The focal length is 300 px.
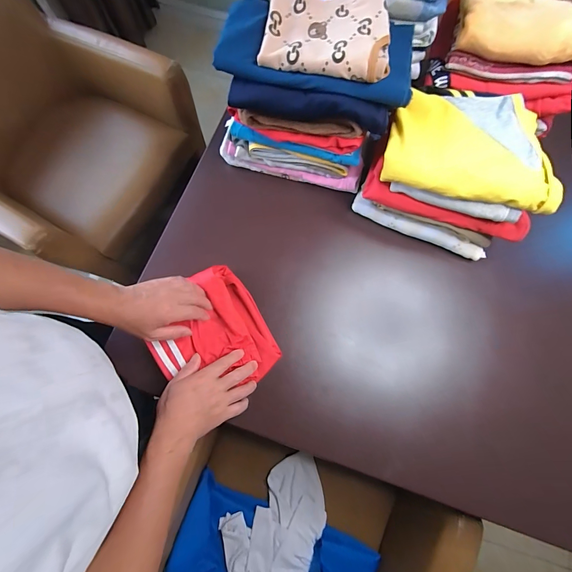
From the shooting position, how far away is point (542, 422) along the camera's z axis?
0.604 m

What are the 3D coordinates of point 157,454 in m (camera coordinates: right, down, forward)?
(-0.173, 0.227, 0.415)

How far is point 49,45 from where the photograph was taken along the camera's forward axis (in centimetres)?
93.6

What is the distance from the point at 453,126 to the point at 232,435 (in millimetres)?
906

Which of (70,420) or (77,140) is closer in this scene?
(70,420)

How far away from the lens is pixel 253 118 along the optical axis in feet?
1.703

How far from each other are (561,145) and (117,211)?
1.351 metres

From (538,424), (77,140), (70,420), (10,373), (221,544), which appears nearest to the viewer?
(10,373)

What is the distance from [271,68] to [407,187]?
0.299 metres

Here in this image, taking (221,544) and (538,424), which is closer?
(538,424)

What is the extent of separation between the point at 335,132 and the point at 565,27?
404mm

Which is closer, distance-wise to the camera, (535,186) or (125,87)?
(535,186)

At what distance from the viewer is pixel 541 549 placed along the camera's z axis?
44.80 inches

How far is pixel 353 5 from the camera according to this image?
46.1cm

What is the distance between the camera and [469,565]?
601 millimetres

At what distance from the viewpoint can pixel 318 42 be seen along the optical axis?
0.450m

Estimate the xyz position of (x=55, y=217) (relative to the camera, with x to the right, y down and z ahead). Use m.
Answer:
(-0.773, -0.235, 1.005)

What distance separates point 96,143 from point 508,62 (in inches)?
47.73

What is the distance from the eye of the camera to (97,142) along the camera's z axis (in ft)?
3.468

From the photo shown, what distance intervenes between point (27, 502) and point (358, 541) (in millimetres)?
870

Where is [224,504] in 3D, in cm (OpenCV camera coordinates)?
(-16.0, 56.9, 80.1)

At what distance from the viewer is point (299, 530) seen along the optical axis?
0.784 metres

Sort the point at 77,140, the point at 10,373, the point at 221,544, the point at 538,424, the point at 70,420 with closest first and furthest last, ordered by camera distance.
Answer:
the point at 10,373 → the point at 70,420 → the point at 538,424 → the point at 221,544 → the point at 77,140
